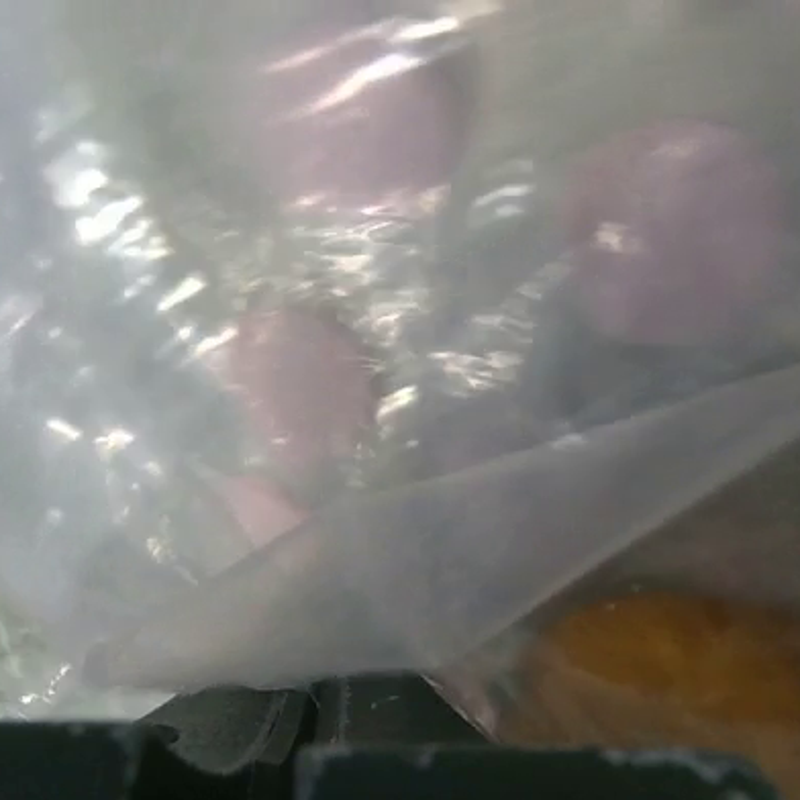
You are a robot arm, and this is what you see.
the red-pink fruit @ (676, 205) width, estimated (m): 0.024
